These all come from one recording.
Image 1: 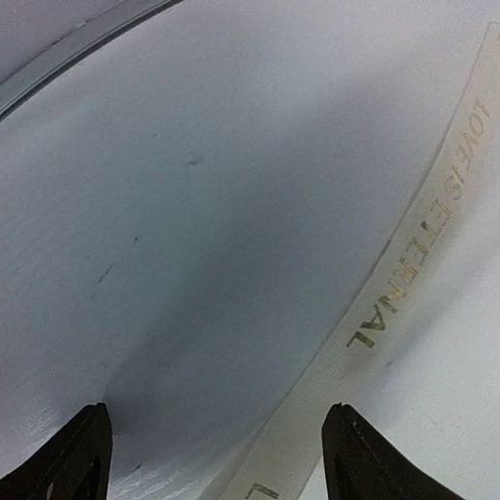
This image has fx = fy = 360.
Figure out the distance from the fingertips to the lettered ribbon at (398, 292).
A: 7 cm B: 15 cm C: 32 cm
A: 7 cm
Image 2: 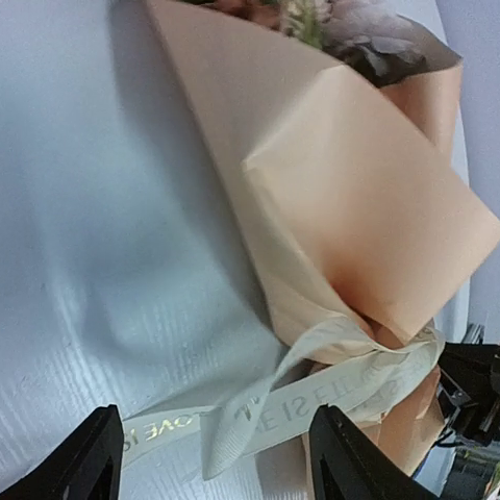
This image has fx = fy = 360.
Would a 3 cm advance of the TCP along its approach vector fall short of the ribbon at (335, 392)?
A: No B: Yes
B: Yes
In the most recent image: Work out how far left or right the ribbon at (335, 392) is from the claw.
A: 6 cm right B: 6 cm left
A: 6 cm right
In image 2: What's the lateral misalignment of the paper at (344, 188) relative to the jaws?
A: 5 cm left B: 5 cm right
B: 5 cm right
